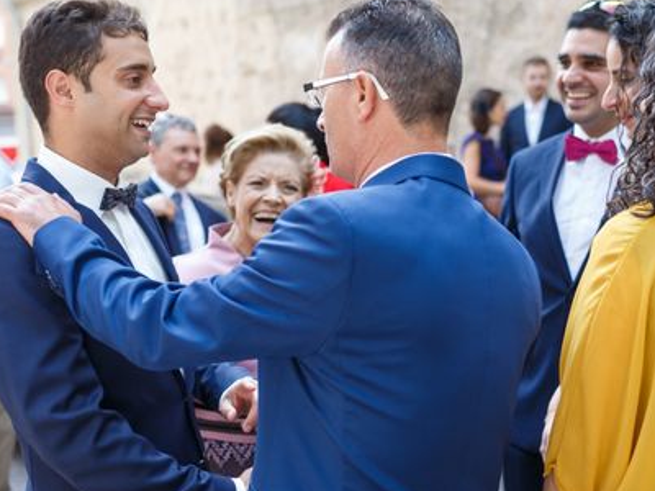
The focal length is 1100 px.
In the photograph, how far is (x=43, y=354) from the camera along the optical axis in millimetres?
2083

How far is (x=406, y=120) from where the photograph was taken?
6.46 ft

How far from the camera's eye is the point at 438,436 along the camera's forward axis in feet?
6.06

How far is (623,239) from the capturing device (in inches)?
79.8

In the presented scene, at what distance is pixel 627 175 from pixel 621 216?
0.34 feet

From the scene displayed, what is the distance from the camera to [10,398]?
214 centimetres

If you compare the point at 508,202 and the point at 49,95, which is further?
the point at 508,202

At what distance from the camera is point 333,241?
178 cm

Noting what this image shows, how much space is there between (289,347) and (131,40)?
876mm

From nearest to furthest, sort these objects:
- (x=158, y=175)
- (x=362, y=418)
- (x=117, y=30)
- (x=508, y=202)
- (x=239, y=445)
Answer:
(x=362, y=418), (x=117, y=30), (x=239, y=445), (x=508, y=202), (x=158, y=175)

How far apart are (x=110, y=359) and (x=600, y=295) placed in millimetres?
967

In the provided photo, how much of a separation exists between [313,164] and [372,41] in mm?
2057

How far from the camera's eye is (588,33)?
358 centimetres

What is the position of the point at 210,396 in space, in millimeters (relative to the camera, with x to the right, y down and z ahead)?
(-291, 376, 2729)

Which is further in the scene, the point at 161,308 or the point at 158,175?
the point at 158,175

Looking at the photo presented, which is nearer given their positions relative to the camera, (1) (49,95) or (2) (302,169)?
(1) (49,95)

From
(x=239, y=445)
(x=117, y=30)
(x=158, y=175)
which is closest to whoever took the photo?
(x=117, y=30)

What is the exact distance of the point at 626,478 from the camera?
2007 mm

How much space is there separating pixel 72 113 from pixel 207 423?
42.7 inches

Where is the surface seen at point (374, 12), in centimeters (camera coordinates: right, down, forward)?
(8, -42, 199)

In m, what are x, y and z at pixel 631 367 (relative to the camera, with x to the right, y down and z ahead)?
(0.55, 0.22, 2.00)

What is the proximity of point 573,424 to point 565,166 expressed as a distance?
5.50 feet

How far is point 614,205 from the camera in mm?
2209
